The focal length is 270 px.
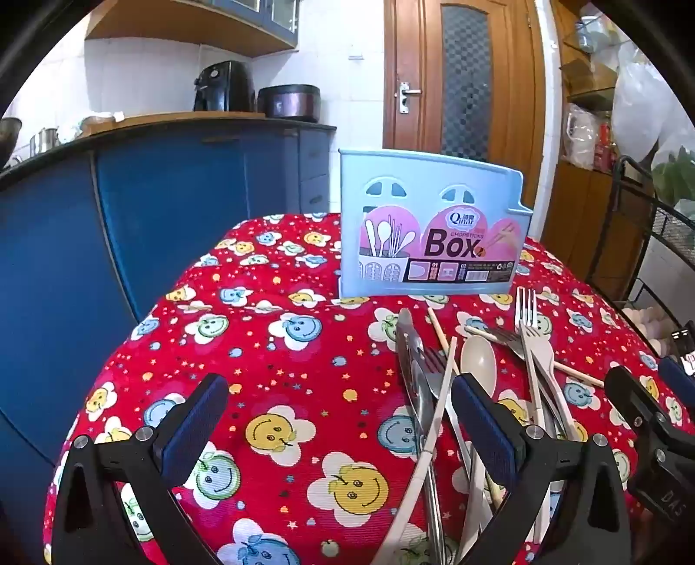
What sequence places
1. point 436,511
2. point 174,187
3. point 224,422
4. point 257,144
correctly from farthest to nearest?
1. point 257,144
2. point 174,187
3. point 224,422
4. point 436,511

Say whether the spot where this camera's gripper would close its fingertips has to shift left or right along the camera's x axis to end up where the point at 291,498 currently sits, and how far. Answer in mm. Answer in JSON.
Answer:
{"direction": "left", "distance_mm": 24}

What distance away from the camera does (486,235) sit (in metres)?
0.212

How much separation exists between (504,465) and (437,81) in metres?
1.492

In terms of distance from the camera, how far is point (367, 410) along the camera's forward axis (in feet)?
0.491

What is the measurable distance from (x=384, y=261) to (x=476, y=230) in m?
0.086

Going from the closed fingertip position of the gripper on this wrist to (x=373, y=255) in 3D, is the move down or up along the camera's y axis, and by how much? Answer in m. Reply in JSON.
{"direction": "up", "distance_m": 0.071}

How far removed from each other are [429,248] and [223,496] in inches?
8.99

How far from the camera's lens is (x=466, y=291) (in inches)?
9.60

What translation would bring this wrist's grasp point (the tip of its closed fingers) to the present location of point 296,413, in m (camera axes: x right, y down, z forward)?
(-0.027, 0.033, 0.015)

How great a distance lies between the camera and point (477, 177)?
18.4 centimetres

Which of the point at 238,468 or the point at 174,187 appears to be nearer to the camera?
the point at 238,468

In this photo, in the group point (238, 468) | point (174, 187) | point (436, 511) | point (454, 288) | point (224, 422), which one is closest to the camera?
point (436, 511)

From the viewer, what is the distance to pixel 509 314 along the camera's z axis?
0.220 meters

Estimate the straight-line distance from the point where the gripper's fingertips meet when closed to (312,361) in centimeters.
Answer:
5.8

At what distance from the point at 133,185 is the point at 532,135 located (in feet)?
5.309

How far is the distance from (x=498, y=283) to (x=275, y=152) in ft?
2.851

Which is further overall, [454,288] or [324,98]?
[324,98]

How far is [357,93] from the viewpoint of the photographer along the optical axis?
1.108 meters

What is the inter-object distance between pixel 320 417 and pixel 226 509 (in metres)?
0.077

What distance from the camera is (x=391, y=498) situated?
0.102m

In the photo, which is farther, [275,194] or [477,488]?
[275,194]

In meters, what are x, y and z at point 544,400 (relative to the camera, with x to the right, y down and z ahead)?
(0.144, 0.073, 0.141)

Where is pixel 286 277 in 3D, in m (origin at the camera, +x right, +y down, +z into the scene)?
(-0.062, -0.023, 0.293)

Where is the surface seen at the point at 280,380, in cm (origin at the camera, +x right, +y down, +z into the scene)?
(-4.0, 5.4, 16.7)

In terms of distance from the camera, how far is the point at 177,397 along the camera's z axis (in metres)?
0.145

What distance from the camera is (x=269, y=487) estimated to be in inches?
4.13
